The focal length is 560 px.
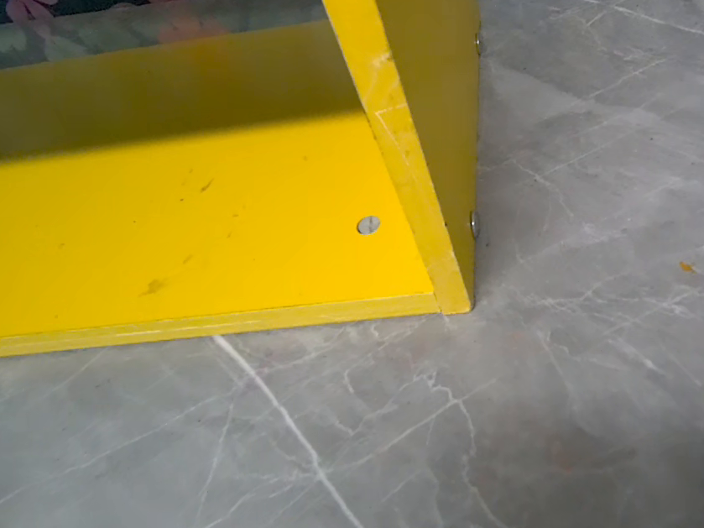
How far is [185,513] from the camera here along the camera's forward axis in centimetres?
20.9

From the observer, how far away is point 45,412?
0.26m

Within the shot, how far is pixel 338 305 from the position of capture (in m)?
0.22

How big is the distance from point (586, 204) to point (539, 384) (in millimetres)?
80

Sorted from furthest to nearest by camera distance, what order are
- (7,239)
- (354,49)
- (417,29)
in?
(7,239) → (417,29) → (354,49)

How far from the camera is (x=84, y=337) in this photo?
26.5 cm

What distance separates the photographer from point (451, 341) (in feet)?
0.68

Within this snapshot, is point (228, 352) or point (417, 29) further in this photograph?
point (228, 352)

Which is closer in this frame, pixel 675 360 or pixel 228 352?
pixel 675 360

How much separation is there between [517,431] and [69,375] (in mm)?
184

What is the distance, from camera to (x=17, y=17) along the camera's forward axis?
0.53m

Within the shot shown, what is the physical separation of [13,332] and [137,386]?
62mm

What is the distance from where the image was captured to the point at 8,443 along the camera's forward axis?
0.839 feet

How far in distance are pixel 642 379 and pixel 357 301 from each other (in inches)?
4.21

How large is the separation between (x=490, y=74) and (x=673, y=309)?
165 mm

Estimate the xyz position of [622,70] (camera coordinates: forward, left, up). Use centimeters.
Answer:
(26.2, -13.8, 9.3)

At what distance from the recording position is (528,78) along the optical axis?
0.930 feet

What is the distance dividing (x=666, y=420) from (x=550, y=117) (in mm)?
152

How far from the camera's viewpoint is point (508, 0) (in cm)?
33.6

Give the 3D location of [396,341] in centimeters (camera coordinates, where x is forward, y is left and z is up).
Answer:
(21.7, -1.9, -2.7)

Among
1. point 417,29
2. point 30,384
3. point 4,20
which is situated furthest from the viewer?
point 4,20

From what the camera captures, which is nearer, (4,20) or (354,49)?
(354,49)

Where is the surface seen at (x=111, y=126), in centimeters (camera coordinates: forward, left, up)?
(34.3, 12.0, 6.9)
